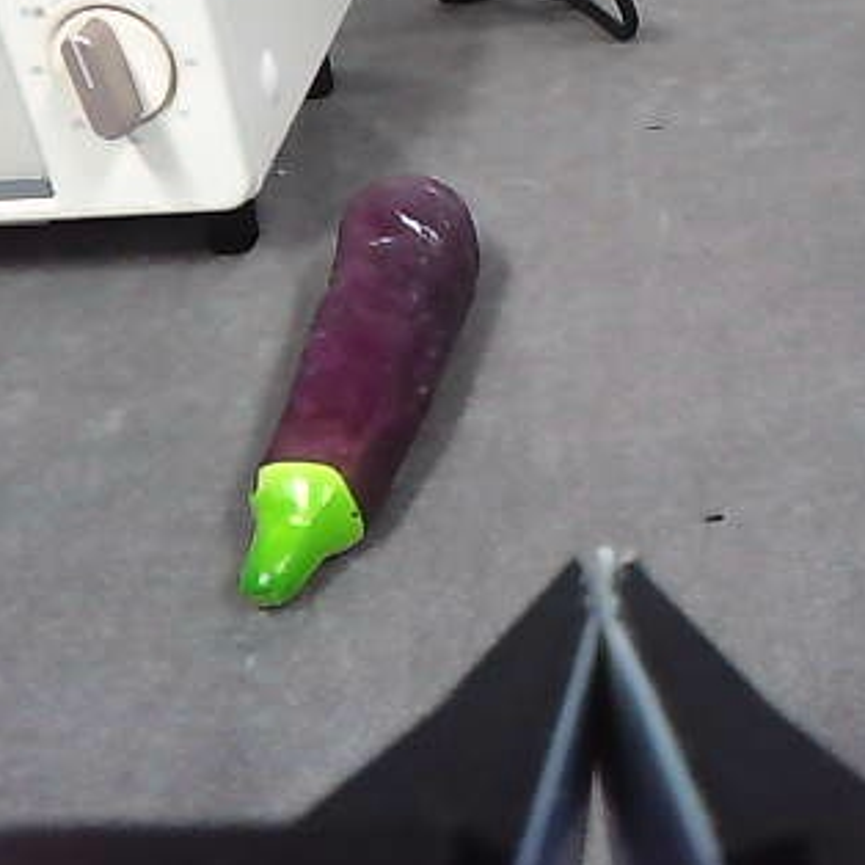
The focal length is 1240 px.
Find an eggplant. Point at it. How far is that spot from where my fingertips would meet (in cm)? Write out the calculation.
Where the fingertips would meet: pixel (610, 587), depth ≈ 13.4 cm
Eggplant: pixel (389, 312), depth ≈ 34.0 cm
Forward = object depth − fingertip depth = 34.0 − 13.4 = 20.6 cm
Right of the fingertips ≈ -6.1 cm
Down from the fingertips ≈ -3.6 cm
Straight-line distance = √(forward² + right² + down²) = √(20.6² + (-6.1)² + (-3.6)²) = 21.8 cm
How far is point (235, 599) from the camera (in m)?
0.30
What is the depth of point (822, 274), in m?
0.42
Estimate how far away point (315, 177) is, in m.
0.50
